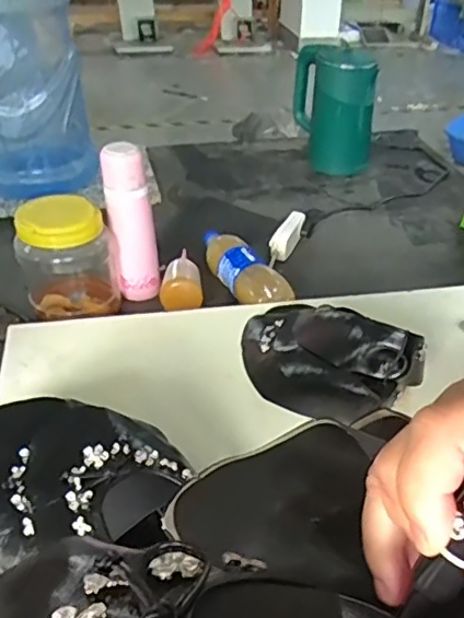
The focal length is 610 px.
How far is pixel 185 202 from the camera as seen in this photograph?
1.257 meters

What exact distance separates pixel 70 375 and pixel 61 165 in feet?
2.040

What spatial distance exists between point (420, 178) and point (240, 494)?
120.0cm

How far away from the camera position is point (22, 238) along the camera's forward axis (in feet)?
2.895

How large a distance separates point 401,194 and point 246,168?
0.339 m

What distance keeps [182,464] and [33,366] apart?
30.5 cm

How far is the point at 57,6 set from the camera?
1131 mm

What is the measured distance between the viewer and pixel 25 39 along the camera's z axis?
1.088m

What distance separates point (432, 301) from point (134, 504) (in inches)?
22.66

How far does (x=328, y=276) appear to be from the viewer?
1090 mm

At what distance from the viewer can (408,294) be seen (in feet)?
2.992

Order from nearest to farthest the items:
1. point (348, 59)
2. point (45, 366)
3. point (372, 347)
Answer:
point (372, 347)
point (45, 366)
point (348, 59)

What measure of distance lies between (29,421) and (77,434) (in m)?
0.054

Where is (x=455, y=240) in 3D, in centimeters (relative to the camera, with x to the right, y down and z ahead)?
(43.2, -13.2, 117.0)

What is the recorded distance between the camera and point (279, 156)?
1.419 m

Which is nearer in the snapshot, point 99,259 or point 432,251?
point 99,259

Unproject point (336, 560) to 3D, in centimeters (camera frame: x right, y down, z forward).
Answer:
(4.2, 10.1, 23.3)

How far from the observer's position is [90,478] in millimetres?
519

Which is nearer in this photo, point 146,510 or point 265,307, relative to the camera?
point 146,510

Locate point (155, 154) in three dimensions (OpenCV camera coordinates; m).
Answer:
(-0.163, -0.337, 1.458)

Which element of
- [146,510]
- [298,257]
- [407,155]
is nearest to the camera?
[146,510]

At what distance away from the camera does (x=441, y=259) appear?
1108mm

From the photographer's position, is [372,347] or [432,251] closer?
[372,347]
